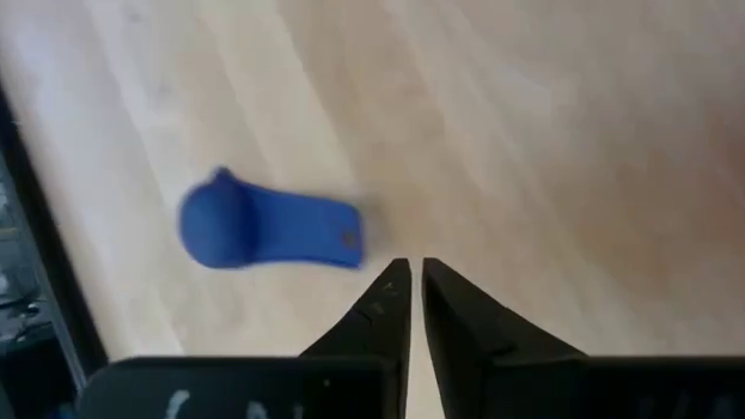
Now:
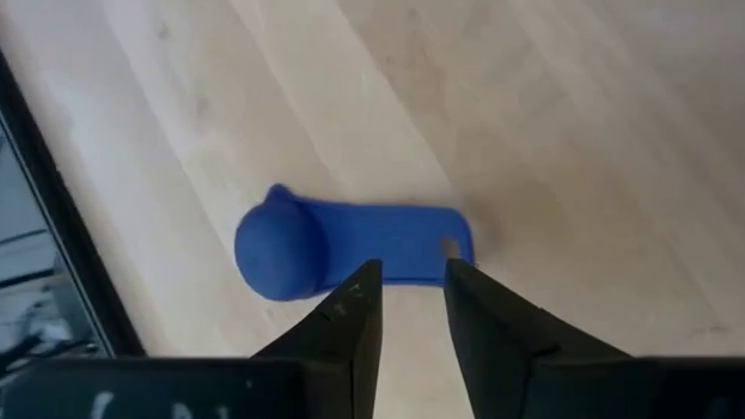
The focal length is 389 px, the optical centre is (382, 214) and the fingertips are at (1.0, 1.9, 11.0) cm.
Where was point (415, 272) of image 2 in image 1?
[326, 254]
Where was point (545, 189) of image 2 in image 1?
[421, 196]
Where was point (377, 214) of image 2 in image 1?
[296, 202]
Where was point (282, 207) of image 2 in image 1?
[226, 189]
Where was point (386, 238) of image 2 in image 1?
[306, 224]
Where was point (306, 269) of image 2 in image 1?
[240, 245]
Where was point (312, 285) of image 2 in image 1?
[241, 258]
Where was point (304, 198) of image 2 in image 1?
[242, 181]
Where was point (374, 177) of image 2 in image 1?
[298, 171]
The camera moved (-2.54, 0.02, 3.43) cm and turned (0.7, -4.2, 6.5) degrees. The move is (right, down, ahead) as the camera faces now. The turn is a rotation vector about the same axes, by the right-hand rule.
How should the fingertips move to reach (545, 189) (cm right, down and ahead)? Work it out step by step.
In image 1: (421, 196)
Lens distortion: small
Corrected for the turn = (421, 196) rotated by (-0.7, 4.2, -6.5) degrees = (448, 195)
Shift in x = 448 - 545 = -97 px
Pixels from centre = 448 - 382 = 66 px
Depth = (focal length * move right - pixels from centre * move ahead) / shift = (389 * (-2.54) - 66 * 3.43) / (-97) = (-988.06 - 226.38) / (-97) = -1214.44 / (-97) = 12.5 cm
Right of the camera = (x - centre x) * depth / focal length = (545 - 382) * 12.5 / 389 = 5.2 cm
Down from the camera = (y - centre y) * depth / focal length = (189 - 214) * 12.5 / 389 = -0.8 cm
From the fingertips = (right, down, depth) - fingertips = (5.2, -0.8, 12.5) - (1.0, 1.9, 11.0) = (4.2, -2.7, 1.5) cm
Would closing now pinch that exact spot? no
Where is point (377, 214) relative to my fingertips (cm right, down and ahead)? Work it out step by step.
In image 1: (296, 202)
Lens distortion: small
Corrected for the turn = (296, 202) rotated by (-0.7, 4.2, -6.5) degrees = (325, 215)
Shift in x = 325 - 377 = -52 px
Pixels from centre = 325 - 382 = -57 px
Depth = (focal length * move right - pixels from centre * move ahead) / shift = (389 * (-2.54) - (-57) * 3.43) / (-52) = (-988.06 - (-195.51)) / (-52) = -792.55 / (-52) = 15.2 cm
Right of the camera = (x - centre x) * depth / focal length = (377 - 382) * 15.2 / 389 = -0.2 cm
Down from the camera = (y - centre y) * depth / focal length = (214 - 214) * 15.2 / 389 = 0.0 cm
From the fingertips = (right, down, depth) - fingertips = (-0.2, 0.0, 15.2) - (1.0, 1.9, 11.0) = (-1.2, -1.9, 4.2) cm
Would closing now pinch that exact spot? no
